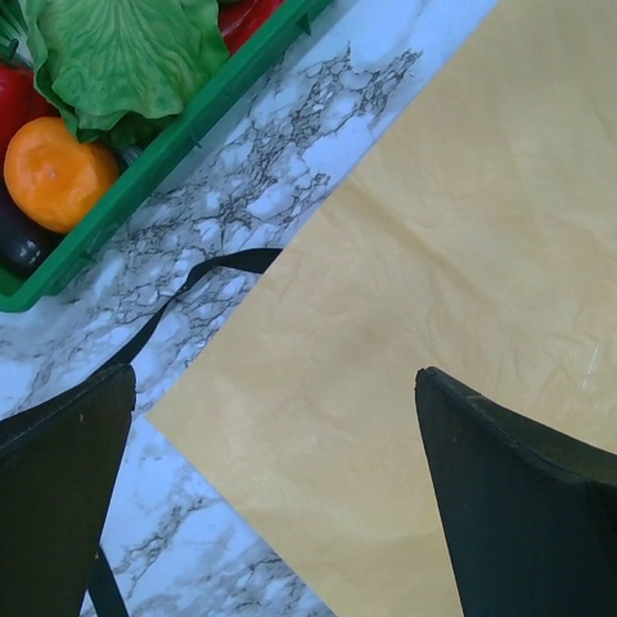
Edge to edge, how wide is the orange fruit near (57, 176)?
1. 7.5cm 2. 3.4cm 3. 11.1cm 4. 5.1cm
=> 1
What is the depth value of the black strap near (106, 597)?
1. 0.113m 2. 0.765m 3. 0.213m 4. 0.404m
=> 4
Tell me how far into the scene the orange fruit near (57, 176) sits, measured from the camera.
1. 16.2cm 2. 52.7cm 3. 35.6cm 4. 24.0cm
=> 3
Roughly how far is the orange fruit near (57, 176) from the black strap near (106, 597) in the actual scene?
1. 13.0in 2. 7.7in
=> 1
